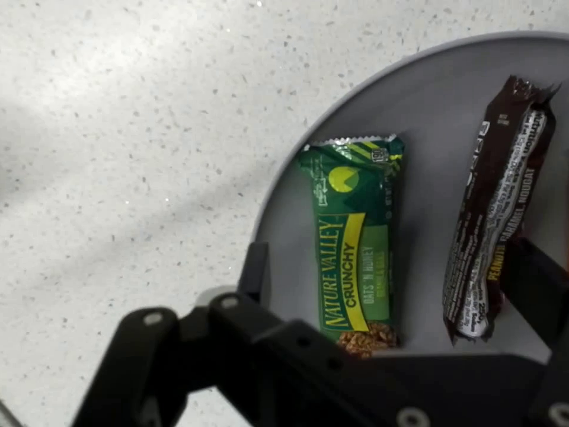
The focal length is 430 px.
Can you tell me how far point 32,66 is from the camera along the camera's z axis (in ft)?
0.74

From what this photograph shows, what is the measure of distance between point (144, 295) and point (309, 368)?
0.653ft

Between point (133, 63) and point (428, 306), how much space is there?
0.21 m

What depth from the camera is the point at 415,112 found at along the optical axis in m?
0.21

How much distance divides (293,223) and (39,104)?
0.478 feet

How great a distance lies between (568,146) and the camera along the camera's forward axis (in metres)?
0.21

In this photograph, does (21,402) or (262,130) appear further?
(21,402)

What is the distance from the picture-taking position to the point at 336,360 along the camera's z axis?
85 millimetres

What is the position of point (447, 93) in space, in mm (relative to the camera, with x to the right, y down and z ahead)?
(81, -59, 210)

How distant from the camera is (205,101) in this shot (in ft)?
0.73

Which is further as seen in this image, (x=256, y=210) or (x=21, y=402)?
(x=21, y=402)

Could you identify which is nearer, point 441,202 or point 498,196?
point 498,196

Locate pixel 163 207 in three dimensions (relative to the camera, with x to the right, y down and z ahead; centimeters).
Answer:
(-6.7, -0.3, 24.3)

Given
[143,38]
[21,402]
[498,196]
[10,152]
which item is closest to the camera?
[498,196]

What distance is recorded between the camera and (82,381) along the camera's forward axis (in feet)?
0.93

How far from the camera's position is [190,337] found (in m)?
0.11

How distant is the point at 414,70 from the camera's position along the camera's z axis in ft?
0.68

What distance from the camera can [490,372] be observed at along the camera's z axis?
0.286ft

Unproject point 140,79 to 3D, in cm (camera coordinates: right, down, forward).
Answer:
(-7.3, -6.8, 22.3)

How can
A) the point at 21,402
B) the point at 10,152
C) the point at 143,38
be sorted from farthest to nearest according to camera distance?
1. the point at 21,402
2. the point at 10,152
3. the point at 143,38

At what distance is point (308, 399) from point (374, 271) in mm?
142

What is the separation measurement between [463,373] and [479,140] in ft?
0.50
